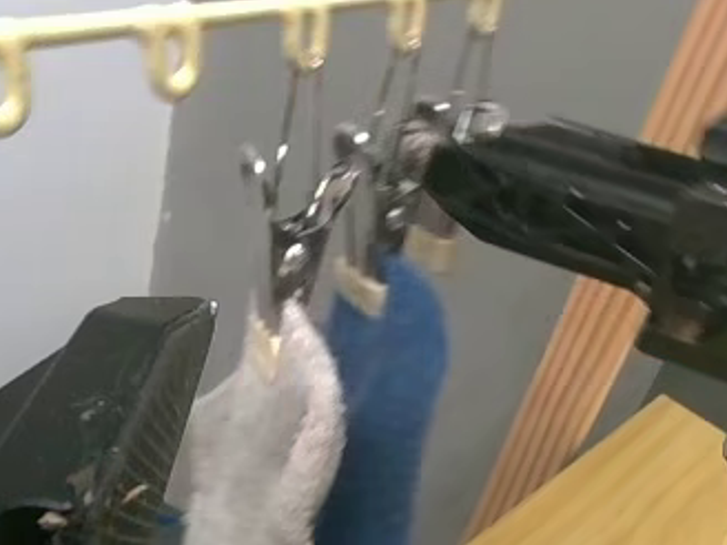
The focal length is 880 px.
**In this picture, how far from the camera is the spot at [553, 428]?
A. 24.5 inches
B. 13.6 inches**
A.

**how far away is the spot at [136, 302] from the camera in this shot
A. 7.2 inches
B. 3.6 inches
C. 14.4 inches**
B.

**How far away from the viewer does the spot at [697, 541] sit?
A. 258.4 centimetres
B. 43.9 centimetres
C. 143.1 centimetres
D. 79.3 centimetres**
B.

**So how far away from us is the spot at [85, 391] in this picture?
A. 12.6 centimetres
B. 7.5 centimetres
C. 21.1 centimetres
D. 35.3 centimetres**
B.

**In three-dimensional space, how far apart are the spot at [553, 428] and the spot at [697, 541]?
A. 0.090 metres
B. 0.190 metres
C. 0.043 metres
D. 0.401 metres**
B.

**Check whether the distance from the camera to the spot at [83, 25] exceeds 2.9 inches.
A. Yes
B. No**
A.

